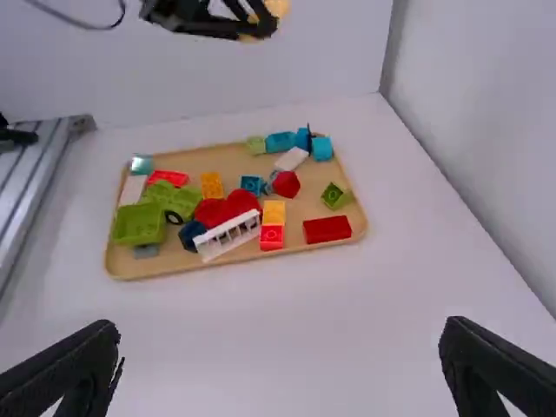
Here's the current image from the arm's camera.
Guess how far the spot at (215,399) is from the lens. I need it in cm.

The depth is 35.8 cm.

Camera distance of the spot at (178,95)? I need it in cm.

That's 70.7 cm.

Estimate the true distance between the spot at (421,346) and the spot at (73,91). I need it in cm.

They're about 74.1 cm apart.

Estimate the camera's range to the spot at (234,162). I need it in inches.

The spot at (234,162) sits about 24.6 in away.

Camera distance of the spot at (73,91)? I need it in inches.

26.1 in, roughly.

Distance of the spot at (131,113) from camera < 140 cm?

Yes

